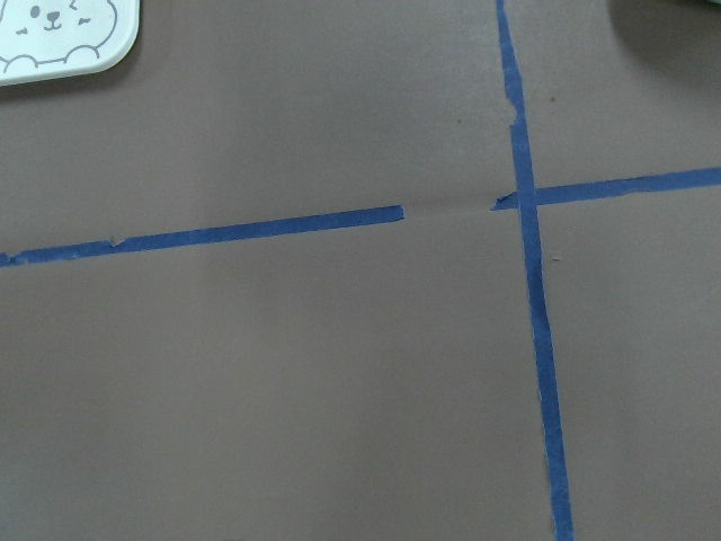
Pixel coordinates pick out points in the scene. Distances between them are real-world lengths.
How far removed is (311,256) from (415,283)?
0.07m

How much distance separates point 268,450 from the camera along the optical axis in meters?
0.32

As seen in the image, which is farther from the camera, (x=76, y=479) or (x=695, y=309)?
(x=76, y=479)

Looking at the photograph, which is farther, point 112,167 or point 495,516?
point 112,167

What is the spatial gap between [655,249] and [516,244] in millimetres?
75

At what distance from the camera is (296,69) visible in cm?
34.0

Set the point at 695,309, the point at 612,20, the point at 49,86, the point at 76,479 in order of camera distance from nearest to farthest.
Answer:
the point at 695,309 < the point at 612,20 < the point at 76,479 < the point at 49,86

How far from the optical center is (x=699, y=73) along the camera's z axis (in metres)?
0.30

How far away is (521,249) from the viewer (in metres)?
0.30

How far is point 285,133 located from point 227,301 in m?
0.11

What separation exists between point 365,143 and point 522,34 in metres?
0.12

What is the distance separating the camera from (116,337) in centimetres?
34.0

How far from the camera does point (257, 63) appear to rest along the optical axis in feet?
1.13

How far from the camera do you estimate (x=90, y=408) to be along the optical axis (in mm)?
338

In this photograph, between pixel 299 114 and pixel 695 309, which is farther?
pixel 299 114

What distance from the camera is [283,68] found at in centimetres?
34.1

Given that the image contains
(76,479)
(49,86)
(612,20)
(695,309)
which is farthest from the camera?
(49,86)

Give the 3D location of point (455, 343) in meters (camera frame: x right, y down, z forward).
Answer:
(0.055, 0.043, 0.303)

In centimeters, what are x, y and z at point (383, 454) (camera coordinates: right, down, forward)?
(1.3, 10.8, 30.3)

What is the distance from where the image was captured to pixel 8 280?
359 mm

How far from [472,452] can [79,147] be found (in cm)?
32.7

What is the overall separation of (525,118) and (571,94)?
0.03 m

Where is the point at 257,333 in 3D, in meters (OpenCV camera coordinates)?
(-0.065, 0.040, 0.324)
